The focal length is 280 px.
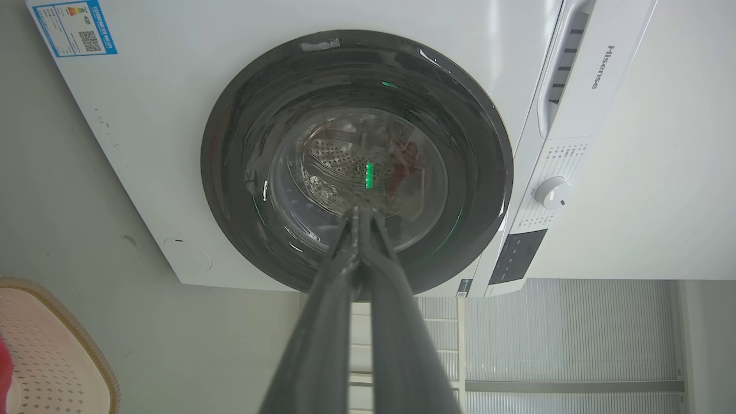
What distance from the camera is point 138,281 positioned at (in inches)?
23.89

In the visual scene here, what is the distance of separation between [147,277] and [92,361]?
1.046 ft

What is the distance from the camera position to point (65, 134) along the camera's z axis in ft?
1.48

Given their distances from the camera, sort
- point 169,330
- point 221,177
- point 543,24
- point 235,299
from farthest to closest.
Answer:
point 235,299 → point 169,330 → point 221,177 → point 543,24

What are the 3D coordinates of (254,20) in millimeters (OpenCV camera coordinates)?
(-147, -234, 363)

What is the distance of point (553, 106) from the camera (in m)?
0.41

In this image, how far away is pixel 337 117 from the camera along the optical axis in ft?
1.41

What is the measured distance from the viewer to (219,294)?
35.84 inches

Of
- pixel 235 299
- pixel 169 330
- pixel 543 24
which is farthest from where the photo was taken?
pixel 235 299

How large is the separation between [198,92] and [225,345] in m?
0.87

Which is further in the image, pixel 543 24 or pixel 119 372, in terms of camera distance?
pixel 119 372

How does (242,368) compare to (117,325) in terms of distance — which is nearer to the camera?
(117,325)

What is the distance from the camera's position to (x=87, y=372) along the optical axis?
0.35m

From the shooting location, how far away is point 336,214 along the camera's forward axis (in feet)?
1.90

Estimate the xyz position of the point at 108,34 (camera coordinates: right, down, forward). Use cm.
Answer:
(-37.4, -23.8, 38.6)

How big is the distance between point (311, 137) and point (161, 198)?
0.35 metres

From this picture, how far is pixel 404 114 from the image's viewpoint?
41.0cm

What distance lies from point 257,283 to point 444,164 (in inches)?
20.23

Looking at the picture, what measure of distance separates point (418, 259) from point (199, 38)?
499 millimetres

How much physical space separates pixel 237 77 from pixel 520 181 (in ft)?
1.58

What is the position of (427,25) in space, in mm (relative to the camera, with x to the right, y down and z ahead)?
(76, -217, 347)

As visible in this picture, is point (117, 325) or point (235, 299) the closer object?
point (117, 325)

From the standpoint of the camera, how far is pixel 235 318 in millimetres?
1012
